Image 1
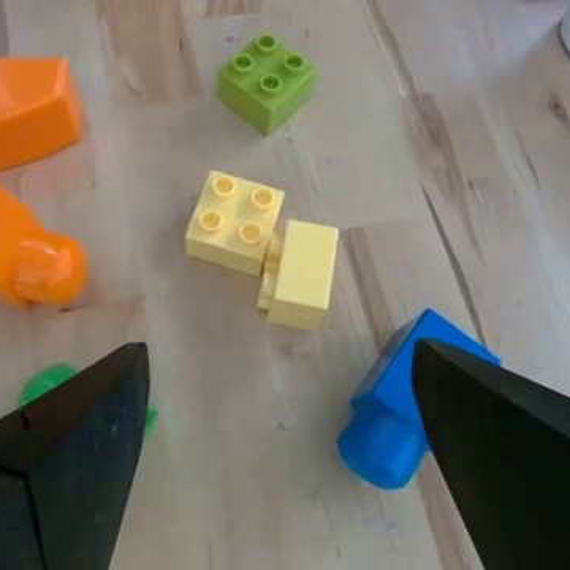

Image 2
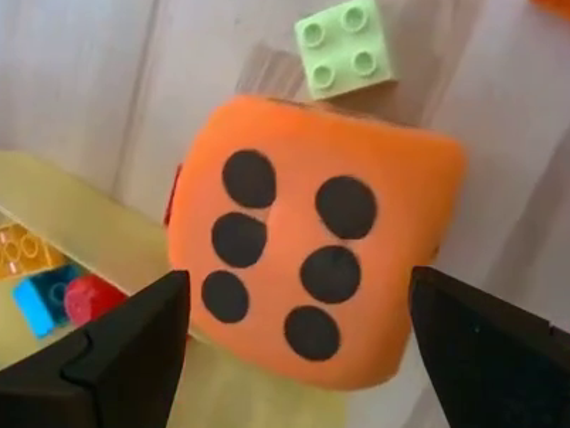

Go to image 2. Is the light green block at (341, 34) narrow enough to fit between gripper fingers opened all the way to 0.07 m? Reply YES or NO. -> YES
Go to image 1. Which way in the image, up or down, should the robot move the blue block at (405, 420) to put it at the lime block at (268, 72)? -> Up
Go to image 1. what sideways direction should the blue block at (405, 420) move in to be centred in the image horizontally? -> Left
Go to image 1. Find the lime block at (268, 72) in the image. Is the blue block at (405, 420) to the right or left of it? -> Right
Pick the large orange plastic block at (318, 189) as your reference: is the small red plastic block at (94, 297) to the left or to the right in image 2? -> Left
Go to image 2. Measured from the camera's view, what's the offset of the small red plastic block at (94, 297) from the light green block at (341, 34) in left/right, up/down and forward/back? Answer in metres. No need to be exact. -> Left by 0.11 m / down by 0.11 m / forward by 0.05 m
